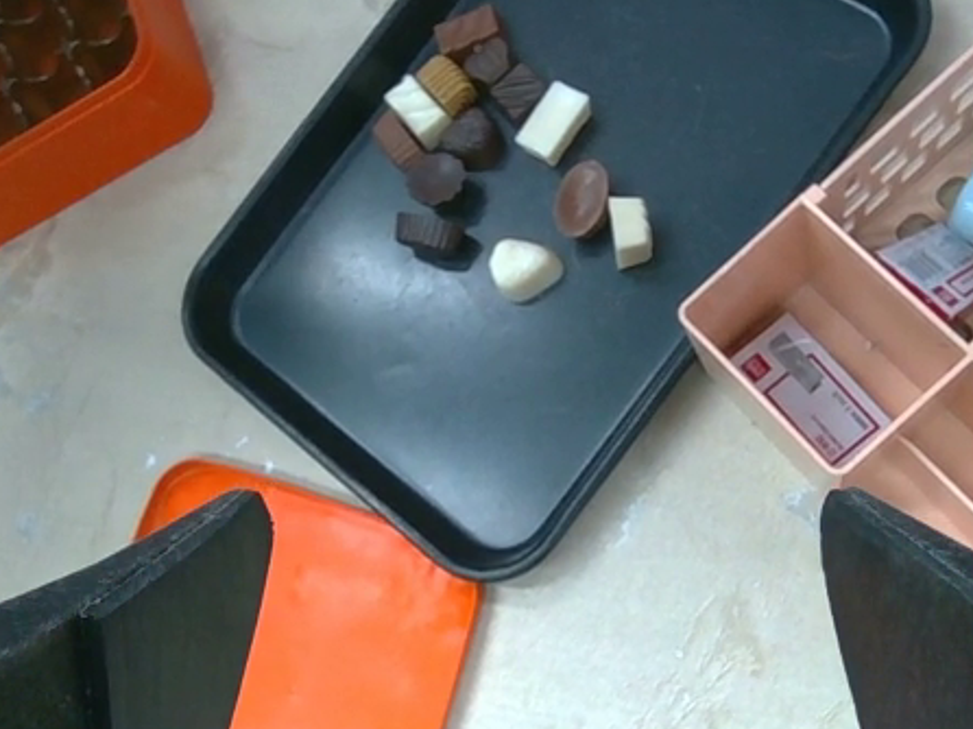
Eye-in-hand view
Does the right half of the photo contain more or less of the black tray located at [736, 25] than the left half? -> more
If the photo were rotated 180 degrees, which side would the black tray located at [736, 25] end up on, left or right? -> left
